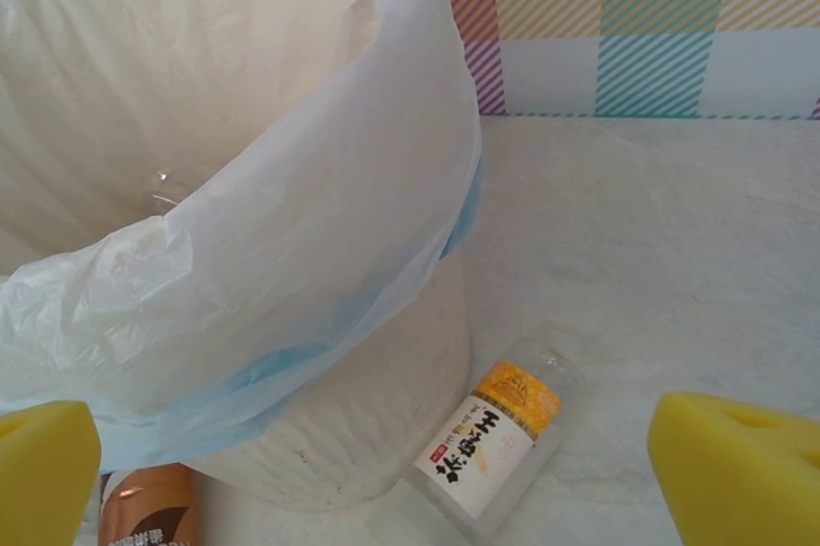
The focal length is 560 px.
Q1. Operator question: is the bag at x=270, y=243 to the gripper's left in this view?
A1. yes

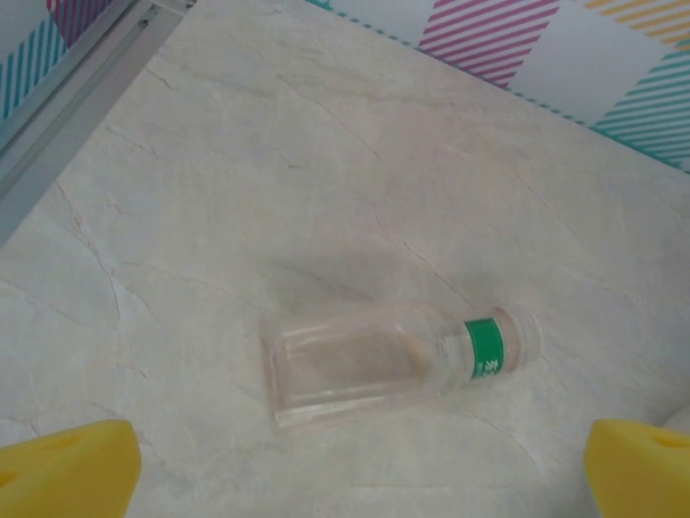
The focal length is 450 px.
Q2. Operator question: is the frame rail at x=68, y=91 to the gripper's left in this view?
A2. yes

